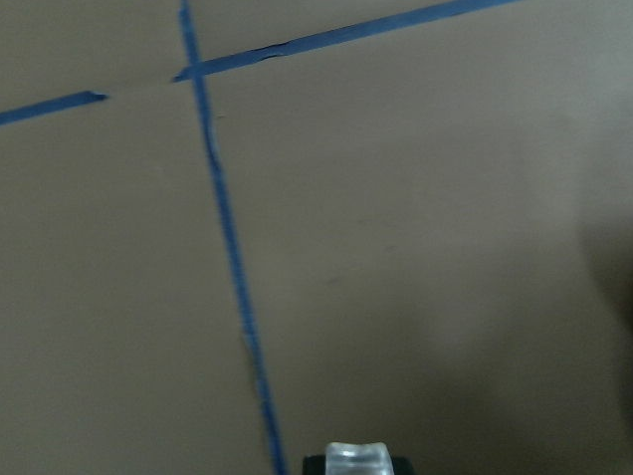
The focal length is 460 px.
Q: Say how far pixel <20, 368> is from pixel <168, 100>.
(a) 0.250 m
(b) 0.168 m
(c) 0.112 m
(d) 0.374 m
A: (a)
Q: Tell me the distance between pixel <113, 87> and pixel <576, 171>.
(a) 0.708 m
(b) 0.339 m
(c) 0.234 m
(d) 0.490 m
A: (b)
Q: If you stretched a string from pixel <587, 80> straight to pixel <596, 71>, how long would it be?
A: 0.008 m.
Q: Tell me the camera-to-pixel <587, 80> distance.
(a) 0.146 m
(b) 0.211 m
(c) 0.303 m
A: (c)
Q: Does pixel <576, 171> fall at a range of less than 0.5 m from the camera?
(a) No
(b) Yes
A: (b)
